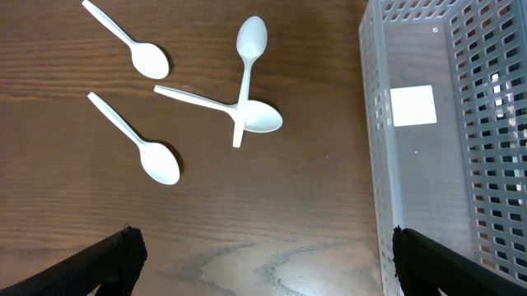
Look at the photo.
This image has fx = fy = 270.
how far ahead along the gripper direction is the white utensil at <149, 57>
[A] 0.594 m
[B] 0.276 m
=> [B] 0.276 m
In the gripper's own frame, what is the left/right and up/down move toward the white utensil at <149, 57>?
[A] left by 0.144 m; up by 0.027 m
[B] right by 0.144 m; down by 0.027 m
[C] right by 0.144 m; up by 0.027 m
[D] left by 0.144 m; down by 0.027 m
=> [A] left by 0.144 m; up by 0.027 m
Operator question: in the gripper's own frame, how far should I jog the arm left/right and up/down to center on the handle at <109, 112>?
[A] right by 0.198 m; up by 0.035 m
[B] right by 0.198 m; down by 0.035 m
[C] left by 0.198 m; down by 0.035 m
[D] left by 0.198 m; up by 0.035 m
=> [C] left by 0.198 m; down by 0.035 m
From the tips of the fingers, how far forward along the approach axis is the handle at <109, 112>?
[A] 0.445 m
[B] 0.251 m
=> [B] 0.251 m
